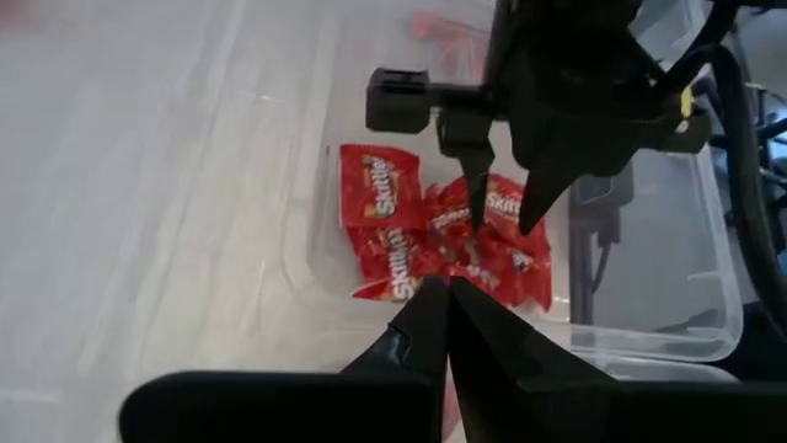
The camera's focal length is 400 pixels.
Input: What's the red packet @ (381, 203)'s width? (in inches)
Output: 2.6 in
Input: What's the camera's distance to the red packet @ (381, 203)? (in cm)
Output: 32.4 cm
